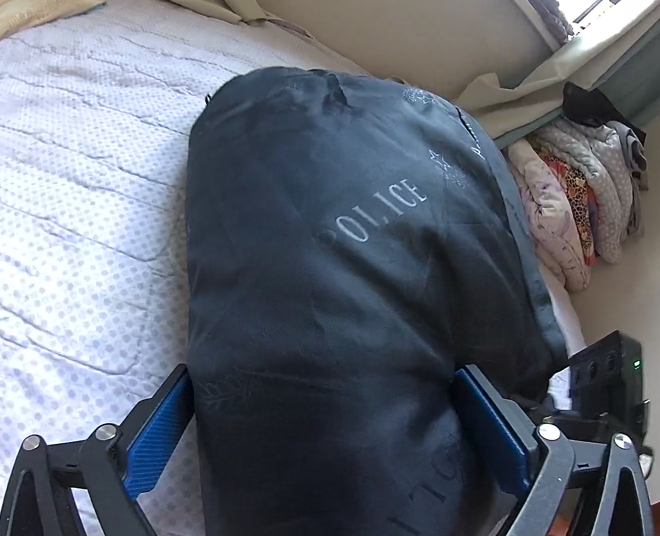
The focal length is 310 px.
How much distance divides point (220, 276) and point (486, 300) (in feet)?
0.341

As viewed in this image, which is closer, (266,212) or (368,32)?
(266,212)

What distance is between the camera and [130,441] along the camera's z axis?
0.060 metres

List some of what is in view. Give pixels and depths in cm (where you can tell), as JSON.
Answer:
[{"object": "white dotted bedspread", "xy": [47, 201]}, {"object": "padded dark navy jacket", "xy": [332, 251], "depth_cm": 9.9}]

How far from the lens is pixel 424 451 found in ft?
0.274

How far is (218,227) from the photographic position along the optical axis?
0.120 metres

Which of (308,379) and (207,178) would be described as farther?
(207,178)

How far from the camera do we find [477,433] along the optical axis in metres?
0.086

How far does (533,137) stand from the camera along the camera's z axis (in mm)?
723

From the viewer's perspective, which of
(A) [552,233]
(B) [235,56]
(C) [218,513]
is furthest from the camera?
(A) [552,233]

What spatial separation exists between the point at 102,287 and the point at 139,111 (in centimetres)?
18.2

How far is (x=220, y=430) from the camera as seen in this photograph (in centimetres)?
8.6

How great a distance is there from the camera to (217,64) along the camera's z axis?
0.323m

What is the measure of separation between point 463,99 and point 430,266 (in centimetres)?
88.6

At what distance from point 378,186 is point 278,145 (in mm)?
47

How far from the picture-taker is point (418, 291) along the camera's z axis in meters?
0.102

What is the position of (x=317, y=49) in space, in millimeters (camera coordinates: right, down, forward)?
(-28, -543, 622)

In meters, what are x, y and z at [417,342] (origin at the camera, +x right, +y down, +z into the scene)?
(0.029, 0.025, 0.097)
